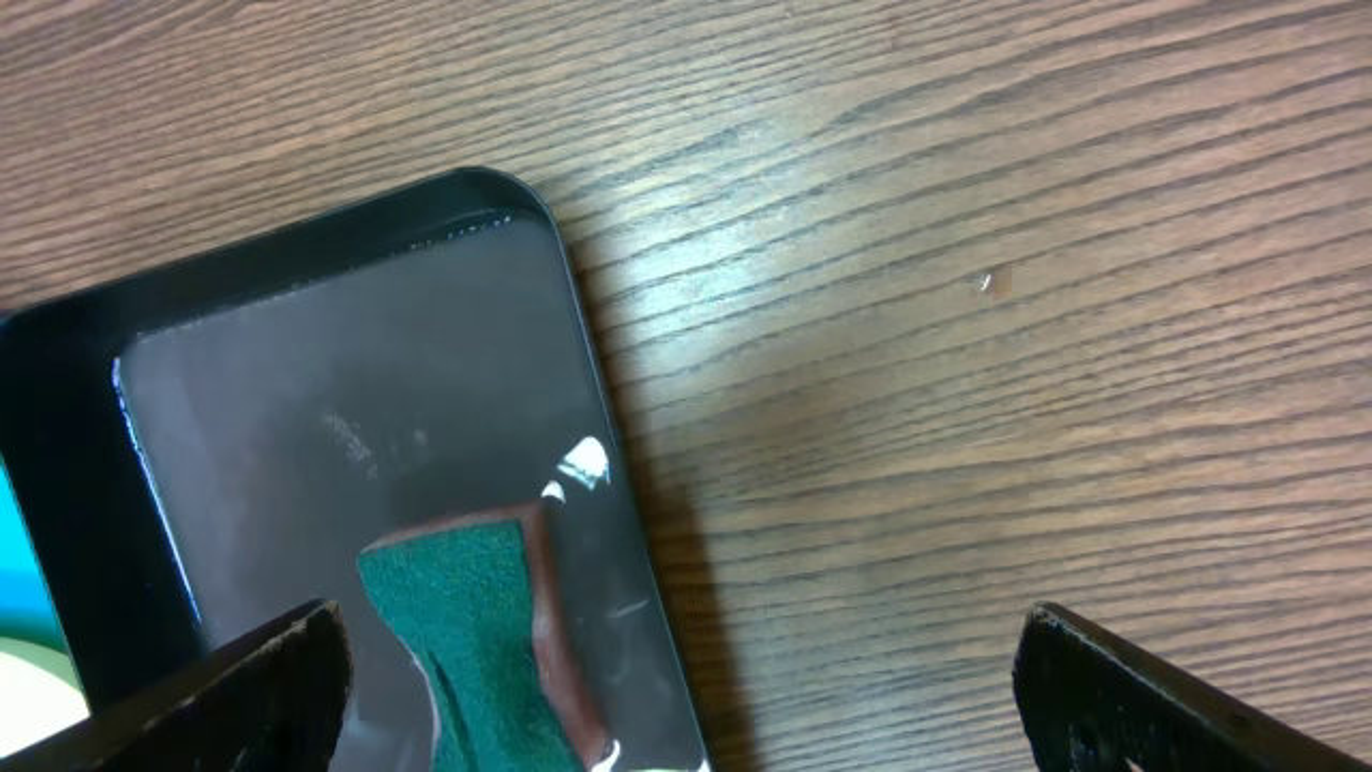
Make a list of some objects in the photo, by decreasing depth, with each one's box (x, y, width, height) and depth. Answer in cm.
1. black plastic tray: [0, 169, 705, 601]; 24.6 cm
2. green cloth: [358, 521, 221, 251]; 21.3 cm

